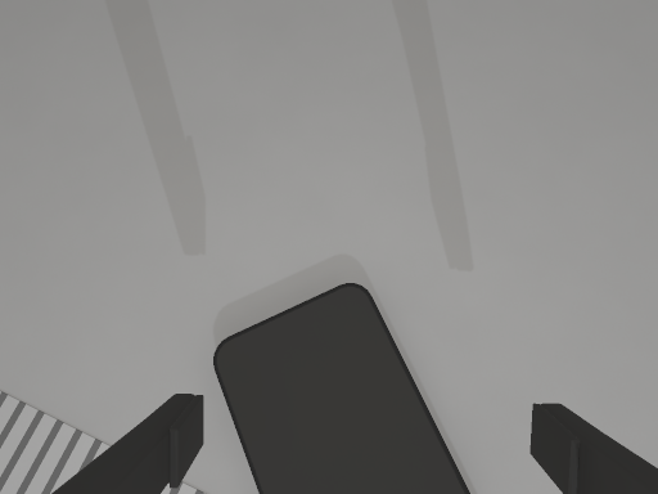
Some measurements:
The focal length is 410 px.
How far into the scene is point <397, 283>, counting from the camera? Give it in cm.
17.7 cm from the camera.
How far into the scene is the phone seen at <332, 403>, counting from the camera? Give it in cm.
15.6 cm from the camera.
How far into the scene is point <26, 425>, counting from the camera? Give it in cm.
16.5 cm from the camera.
